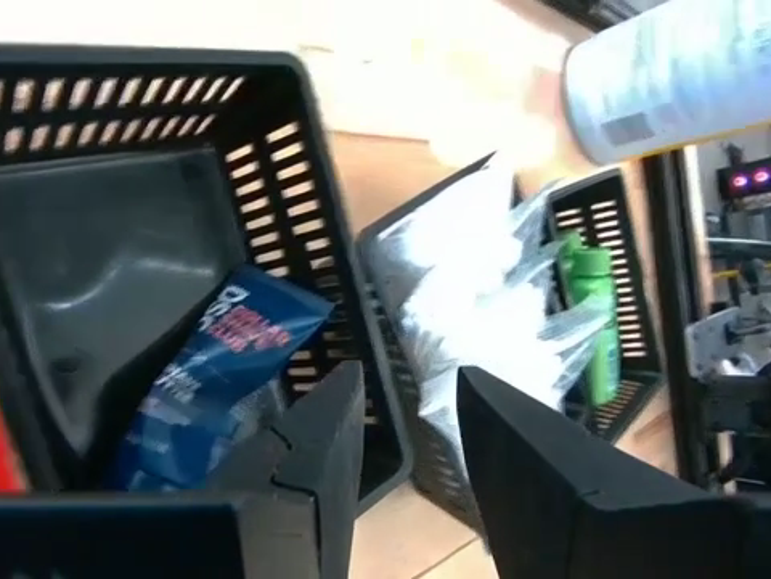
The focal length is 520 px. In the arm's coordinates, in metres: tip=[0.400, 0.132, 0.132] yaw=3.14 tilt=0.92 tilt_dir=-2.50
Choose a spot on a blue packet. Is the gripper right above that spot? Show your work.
Blue packet: at (219, 373)
Going straight down, the gripper lands at: (194, 381)
Gap right in the image ≈ 0.008 m
Gap up in the image ≈ 0.002 m
Image right, in the arm's axes = (cos(yaw), sin(yaw)) = (cos(3.14), sin(3.14)) = (-1.000, 0.002)
Image up, in the arm's axes = (-sin(yaw), cos(yaw)) = (-0.002, -1.000)
Move = gap right · image right + gap up · image up = 0.008 · (-1.000, 0.002) + 0.002 · (-0.002, -1.000) = (-0.008, -0.002) m
Target = tip + move = (0.400, 0.132) + (-0.008, -0.002) = (0.392, 0.130) m
Length of the move = √((-0.008)² + (-0.002)²) = 0.008 m
Lined up (within 0.02 m)? 0.008 < 0.02, so yes
